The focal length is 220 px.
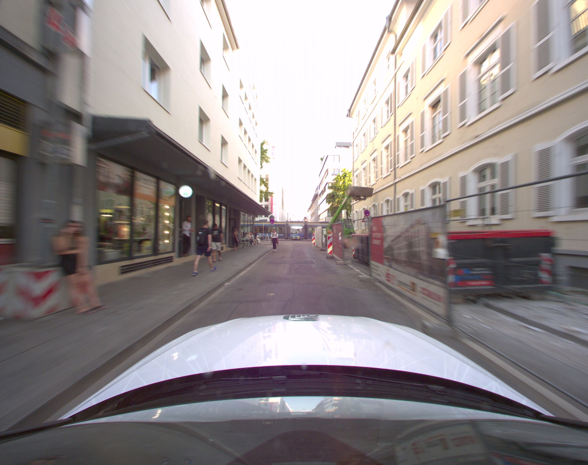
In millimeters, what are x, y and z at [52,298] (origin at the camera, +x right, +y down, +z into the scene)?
(-4054, 1089, 3637)

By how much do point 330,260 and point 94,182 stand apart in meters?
9.72

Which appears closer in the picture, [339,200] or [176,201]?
[176,201]

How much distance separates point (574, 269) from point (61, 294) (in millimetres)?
11112

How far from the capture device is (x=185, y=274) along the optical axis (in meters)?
7.00

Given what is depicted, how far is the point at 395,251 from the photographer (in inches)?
201

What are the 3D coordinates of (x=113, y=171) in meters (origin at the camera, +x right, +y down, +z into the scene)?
(-4.82, -1.54, 5.75)

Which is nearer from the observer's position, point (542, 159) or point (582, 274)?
point (582, 274)

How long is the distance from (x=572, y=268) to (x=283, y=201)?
2702 inches

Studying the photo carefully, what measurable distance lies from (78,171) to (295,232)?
34688 millimetres

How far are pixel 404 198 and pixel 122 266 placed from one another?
14685 mm

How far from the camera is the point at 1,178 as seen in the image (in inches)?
146

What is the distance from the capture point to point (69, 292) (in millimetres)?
3881

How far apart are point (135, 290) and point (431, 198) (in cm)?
1271

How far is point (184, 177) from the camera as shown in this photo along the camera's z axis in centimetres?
939

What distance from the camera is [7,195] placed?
3.80m

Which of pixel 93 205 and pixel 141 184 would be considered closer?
pixel 93 205

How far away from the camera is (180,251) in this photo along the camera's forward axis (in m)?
9.24

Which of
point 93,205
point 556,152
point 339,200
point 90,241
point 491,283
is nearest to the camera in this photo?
point 90,241

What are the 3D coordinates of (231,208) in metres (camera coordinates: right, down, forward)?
(-5.19, -1.77, 17.18)

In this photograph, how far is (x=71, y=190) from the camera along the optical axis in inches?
184

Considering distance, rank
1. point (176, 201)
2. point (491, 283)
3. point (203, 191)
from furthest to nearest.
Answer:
point (203, 191)
point (176, 201)
point (491, 283)

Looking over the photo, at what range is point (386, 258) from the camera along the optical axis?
563cm
